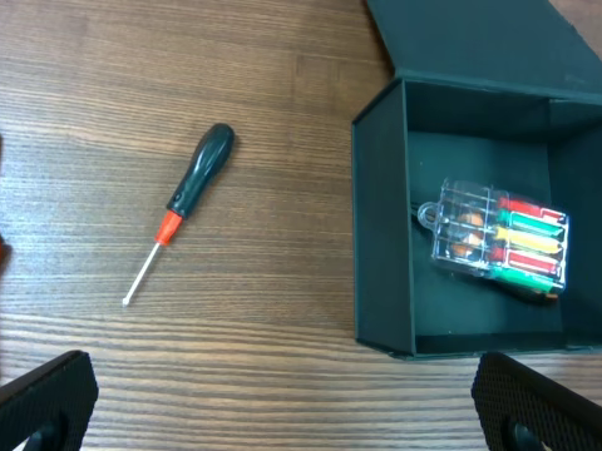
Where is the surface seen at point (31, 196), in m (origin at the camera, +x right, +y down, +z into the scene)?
(-0.186, -0.020, 0.273)

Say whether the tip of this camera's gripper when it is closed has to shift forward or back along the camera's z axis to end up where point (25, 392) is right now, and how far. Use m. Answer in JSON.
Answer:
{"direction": "back", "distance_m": 0.025}

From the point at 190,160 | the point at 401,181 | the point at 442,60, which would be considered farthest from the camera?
the point at 190,160

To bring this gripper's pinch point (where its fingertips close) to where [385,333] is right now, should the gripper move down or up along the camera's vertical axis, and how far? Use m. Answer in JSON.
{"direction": "down", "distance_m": 0.038}

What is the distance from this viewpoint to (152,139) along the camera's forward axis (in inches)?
11.76

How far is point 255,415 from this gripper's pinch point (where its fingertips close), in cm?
22.3

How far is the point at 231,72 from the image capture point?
322 mm

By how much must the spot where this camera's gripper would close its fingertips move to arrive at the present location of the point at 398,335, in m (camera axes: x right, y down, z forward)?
(0.065, 0.035, 0.161)

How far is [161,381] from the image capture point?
0.278 metres

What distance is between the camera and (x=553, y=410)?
0.070 metres

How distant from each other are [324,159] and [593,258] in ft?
0.767

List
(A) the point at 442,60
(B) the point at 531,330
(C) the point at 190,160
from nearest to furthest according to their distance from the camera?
(A) the point at 442,60
(C) the point at 190,160
(B) the point at 531,330

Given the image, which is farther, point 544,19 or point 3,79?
point 544,19

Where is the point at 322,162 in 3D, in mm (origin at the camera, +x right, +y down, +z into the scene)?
(17, -51, 331)

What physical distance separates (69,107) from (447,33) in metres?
0.283

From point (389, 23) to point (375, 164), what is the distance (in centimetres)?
10.3

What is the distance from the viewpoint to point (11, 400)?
6.7 cm

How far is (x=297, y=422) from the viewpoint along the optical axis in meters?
0.298

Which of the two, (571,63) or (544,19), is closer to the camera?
(571,63)

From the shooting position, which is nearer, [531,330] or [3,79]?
[3,79]

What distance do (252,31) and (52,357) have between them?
28.5cm

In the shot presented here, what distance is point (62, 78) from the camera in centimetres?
28.8

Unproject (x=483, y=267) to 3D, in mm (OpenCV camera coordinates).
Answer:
(139, 32, 314)

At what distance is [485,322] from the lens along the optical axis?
347mm

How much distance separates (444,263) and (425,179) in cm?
7.8

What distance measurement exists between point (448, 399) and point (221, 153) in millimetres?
264

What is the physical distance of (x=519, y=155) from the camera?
37.8cm
